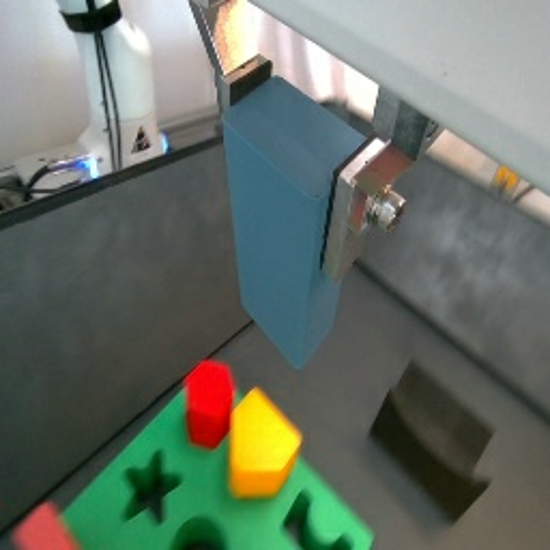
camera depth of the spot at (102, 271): 39.7 centimeters
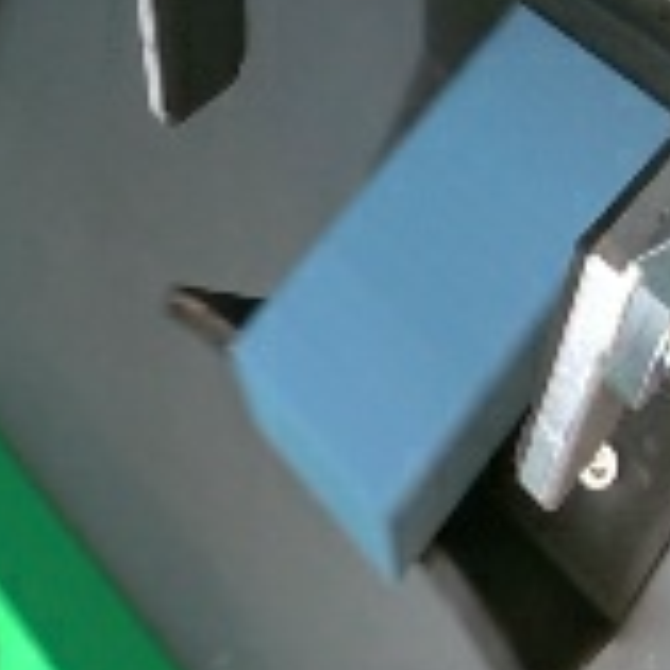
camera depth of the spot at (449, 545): 20.0 centimeters
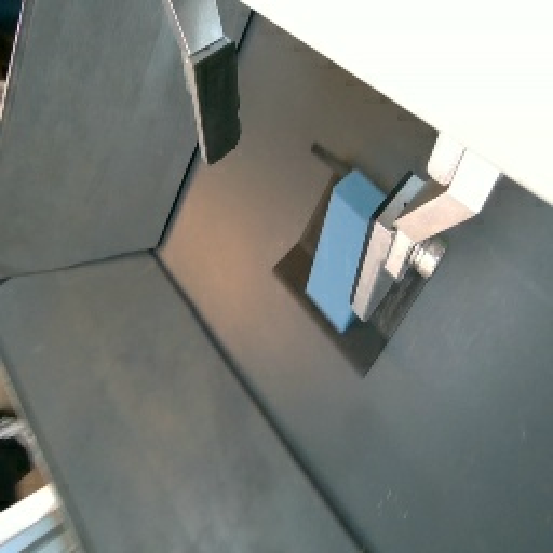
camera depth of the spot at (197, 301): 44.8 centimeters
